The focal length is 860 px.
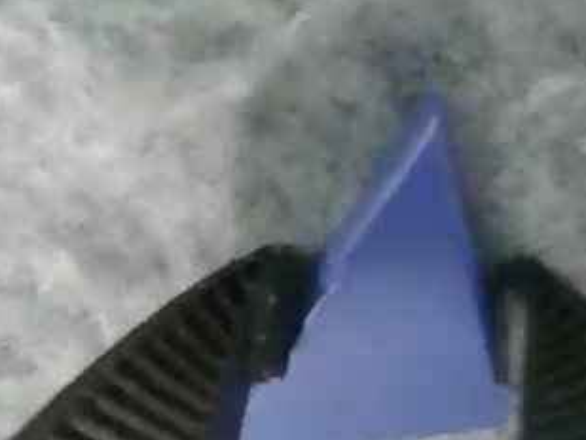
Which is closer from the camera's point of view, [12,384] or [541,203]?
[541,203]

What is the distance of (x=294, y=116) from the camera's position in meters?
0.107

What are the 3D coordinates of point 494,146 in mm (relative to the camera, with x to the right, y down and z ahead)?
(25, -9, 107)

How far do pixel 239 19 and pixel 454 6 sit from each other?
0.025 metres

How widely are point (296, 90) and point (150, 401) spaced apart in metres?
0.040

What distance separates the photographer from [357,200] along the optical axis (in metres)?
0.115

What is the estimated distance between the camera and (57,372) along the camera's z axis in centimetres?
13.6

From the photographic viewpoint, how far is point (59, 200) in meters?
0.118

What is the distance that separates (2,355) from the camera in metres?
0.135

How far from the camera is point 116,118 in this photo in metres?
0.110

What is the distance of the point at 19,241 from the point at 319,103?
0.047 m

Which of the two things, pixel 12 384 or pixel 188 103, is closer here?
pixel 188 103

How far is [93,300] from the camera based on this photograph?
0.418ft

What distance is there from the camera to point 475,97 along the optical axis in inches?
4.10

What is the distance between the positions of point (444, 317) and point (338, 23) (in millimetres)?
43

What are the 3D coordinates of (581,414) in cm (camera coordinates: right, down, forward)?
(3.1, 2.1, 9.5)

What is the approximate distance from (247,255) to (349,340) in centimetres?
1.8

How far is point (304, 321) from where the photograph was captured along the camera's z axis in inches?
4.72

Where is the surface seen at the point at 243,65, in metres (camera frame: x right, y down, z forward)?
(-0.006, -0.019, 0.104)

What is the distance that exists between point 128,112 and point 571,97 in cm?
5.5
